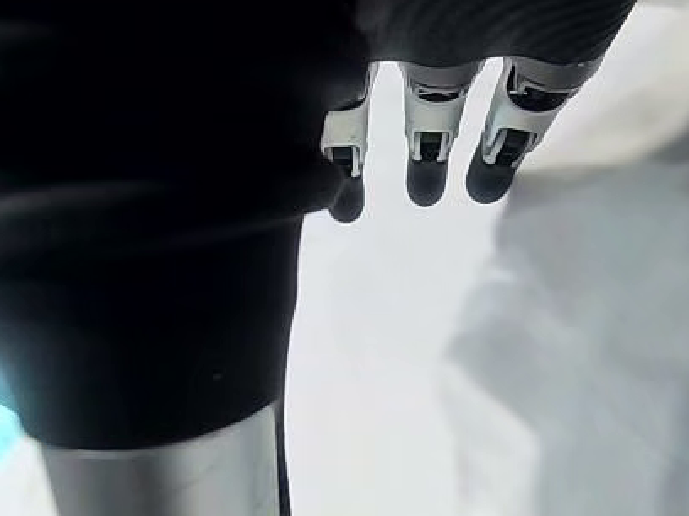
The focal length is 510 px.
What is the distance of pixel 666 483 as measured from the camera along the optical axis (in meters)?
0.12

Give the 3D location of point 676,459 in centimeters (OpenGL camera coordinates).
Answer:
(8.6, -5.2, -12.5)

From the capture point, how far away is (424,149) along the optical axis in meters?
0.15

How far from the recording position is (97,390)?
4.6 cm

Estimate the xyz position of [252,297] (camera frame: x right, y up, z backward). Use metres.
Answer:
(-0.009, -0.004, -0.050)

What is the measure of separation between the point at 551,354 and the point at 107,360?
0.14 m

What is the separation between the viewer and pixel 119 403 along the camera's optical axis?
4.7 centimetres

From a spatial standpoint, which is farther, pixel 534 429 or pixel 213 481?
pixel 534 429

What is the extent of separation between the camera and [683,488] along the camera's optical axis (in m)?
0.12

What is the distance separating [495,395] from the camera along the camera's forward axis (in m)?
0.16

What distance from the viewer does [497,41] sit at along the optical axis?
8.1cm

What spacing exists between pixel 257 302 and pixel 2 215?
0.071 ft

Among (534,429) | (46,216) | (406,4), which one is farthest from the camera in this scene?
(534,429)

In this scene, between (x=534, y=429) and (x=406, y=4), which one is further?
(x=534, y=429)

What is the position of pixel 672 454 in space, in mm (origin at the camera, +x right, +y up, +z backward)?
(86, -51, -126)

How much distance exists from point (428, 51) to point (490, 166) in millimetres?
86

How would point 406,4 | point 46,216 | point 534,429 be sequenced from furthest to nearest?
point 534,429
point 406,4
point 46,216

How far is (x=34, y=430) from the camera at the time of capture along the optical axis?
49 millimetres

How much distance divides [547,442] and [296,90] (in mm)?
135

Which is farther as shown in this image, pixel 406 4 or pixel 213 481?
pixel 406 4

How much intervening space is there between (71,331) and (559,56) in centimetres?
8.4

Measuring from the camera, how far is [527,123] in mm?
140

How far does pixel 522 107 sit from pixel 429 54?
0.219 feet
